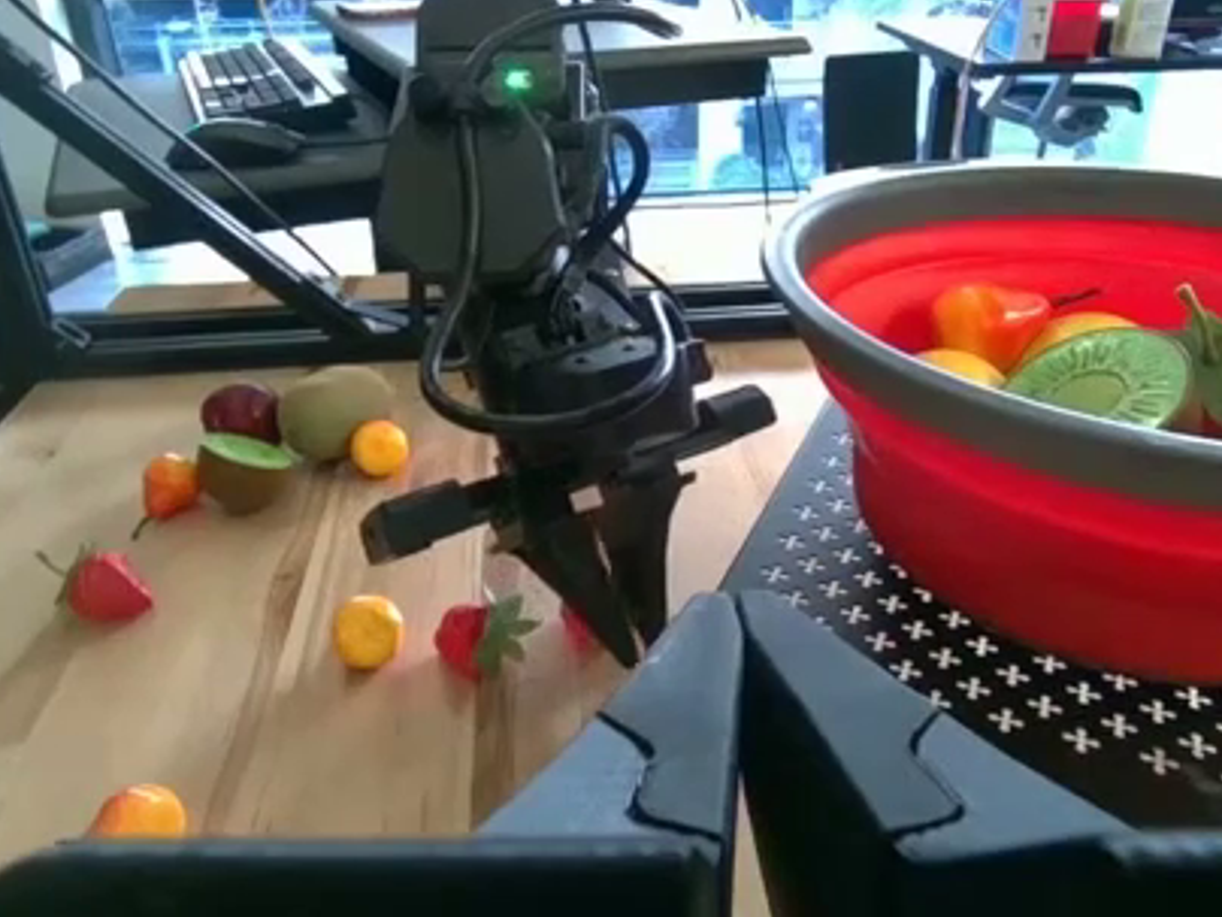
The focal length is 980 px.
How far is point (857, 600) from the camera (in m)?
0.26
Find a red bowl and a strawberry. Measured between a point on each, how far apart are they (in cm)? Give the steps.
Red bowl: pixel (1211, 591), depth ≈ 19.1 cm
Strawberry: pixel (107, 597), depth ≈ 45.1 cm
Difference in the image plane ≈ 36.5 cm
Depth difference = 45.1 − 19.1 = 26.0 cm
Straight-line distance = √(difference in the image plane² + depth difference²) = √(36.5² + 26.0²) = 44.8 cm
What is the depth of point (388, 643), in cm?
42.6
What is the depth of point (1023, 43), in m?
2.16
